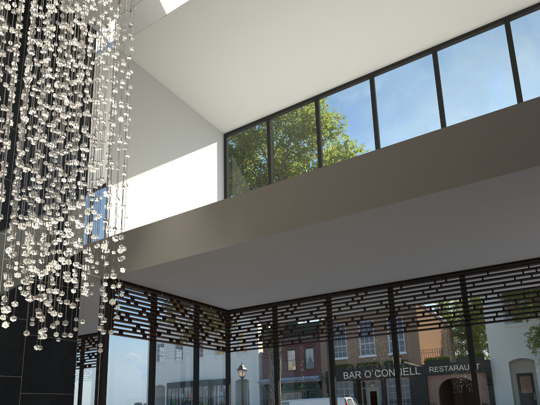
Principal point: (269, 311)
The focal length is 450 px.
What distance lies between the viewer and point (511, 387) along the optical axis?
4946mm

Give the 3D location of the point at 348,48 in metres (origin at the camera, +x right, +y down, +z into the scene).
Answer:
(1.04, -3.51, 6.06)

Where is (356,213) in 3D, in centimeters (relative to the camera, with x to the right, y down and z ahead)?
(70, -80, 371)

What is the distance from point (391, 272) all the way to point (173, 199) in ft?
10.6

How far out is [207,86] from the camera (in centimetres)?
668

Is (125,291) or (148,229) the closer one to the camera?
(148,229)

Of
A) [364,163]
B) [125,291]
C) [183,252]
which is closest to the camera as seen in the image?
[364,163]

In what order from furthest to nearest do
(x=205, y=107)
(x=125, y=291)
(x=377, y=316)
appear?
1. (x=205, y=107)
2. (x=377, y=316)
3. (x=125, y=291)

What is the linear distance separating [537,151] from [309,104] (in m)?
4.65

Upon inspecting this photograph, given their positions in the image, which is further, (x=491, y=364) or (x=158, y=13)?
(x=158, y=13)

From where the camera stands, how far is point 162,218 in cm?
624

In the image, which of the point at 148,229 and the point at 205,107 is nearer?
the point at 148,229

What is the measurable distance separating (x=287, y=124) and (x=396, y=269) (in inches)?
132

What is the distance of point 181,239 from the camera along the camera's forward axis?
4.70 meters

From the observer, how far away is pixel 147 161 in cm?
614

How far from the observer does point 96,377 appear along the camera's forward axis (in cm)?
498

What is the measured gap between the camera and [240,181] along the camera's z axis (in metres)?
7.49

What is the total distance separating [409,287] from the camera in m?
5.72

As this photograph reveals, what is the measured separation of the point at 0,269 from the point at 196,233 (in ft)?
6.08

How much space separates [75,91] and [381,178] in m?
3.06

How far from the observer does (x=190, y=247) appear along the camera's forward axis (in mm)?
4614

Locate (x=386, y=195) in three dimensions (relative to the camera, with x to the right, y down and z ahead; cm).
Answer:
(92, -91, 358)

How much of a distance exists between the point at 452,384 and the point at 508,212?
2.24 meters
